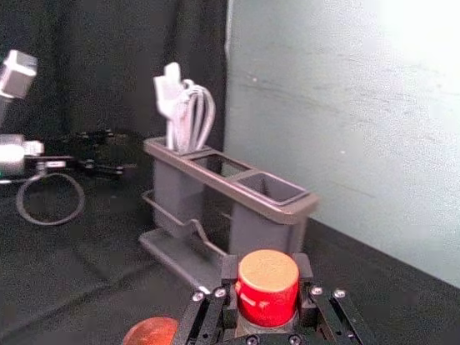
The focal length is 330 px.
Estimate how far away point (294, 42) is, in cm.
91.0
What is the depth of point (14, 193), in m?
0.567
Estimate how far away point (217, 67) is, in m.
1.058
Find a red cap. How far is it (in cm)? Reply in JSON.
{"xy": [267, 288], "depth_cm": 12.4}
